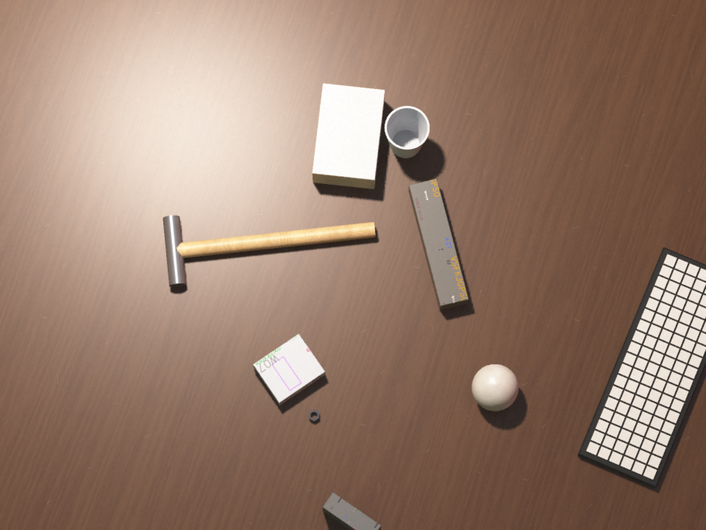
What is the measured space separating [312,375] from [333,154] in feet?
1.14

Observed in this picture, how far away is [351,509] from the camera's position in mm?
3272

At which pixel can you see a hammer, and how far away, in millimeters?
(248,243), 3402 millimeters

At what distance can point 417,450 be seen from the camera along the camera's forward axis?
3.36 metres

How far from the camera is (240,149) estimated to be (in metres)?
3.46

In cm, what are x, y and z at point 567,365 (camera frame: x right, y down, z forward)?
(33.6, 15.7, 338.7)

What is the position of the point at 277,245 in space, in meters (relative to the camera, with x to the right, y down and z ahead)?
(-0.119, -0.031, 3.406)

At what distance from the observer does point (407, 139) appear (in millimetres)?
3459

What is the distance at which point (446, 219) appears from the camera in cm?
339.8

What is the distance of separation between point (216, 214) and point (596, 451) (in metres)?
0.70

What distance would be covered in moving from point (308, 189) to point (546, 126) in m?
0.39

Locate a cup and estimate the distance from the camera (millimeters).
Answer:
(407, 131), 3462 millimeters

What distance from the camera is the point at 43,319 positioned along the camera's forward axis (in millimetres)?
3401

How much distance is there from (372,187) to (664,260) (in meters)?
0.47

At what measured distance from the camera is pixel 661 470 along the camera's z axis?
333.9cm

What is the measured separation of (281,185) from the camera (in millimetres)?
3448
